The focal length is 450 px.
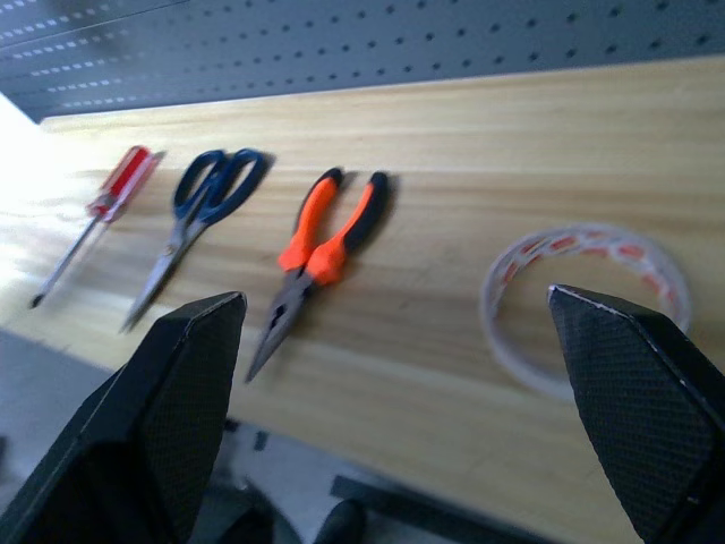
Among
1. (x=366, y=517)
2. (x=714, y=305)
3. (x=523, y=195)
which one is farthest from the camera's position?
(x=366, y=517)

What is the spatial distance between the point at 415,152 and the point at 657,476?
0.294 m

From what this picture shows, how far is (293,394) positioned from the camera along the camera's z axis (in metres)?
0.257

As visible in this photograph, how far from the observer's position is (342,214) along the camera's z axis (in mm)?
325

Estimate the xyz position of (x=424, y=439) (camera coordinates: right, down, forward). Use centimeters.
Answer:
(3.3, 8.2, 21.5)

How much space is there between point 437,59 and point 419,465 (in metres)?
0.288

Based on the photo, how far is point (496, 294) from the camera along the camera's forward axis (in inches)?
9.38

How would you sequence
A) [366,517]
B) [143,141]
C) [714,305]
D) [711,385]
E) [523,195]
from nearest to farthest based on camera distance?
1. [711,385]
2. [714,305]
3. [523,195]
4. [143,141]
5. [366,517]

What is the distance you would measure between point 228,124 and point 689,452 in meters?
0.485

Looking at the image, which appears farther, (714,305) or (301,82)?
(301,82)

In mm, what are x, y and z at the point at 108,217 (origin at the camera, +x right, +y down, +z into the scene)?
(-253, -55, 450)

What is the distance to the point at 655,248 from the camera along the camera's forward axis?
0.214 m

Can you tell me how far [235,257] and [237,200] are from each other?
0.056 m

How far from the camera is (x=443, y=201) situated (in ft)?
0.980

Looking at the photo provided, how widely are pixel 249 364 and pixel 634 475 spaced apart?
240 millimetres

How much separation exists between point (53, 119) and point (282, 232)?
605mm

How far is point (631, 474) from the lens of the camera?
0.072m

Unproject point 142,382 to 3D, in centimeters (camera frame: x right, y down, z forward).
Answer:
(-3.0, 1.6, 6.3)

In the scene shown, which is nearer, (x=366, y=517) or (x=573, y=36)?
(x=573, y=36)

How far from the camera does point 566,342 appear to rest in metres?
0.096

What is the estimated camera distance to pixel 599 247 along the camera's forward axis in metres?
0.236

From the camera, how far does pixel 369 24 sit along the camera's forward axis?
1.113 feet

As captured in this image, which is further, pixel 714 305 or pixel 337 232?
pixel 337 232
